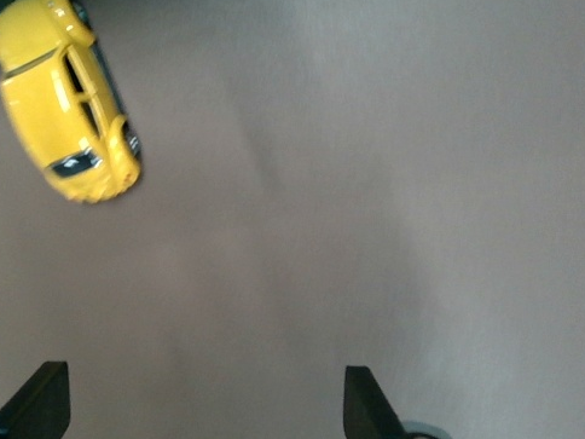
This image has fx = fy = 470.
(1) Would the gripper still be short of the yellow beetle car @ [63, 96] after advancing 1 in in the direction it points?
Solution: Yes.
(2) Does the yellow beetle car @ [63, 96] appear on the left or right relative to the tool tip?
Solution: Left.
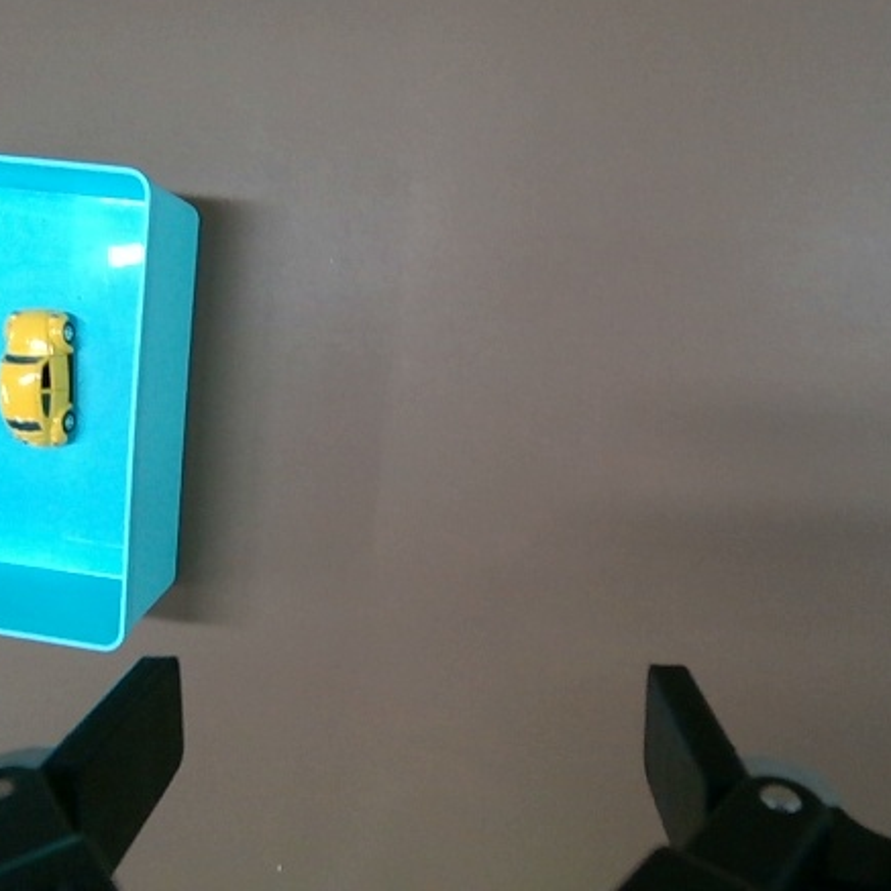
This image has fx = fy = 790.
(3) Would the gripper still be short of the turquoise bin @ [158, 404] after advancing 20 in in the direction it points?
Solution: No.
(4) Does the turquoise bin @ [158, 404] appear on the left or right relative to the tool tip?
Solution: Left.
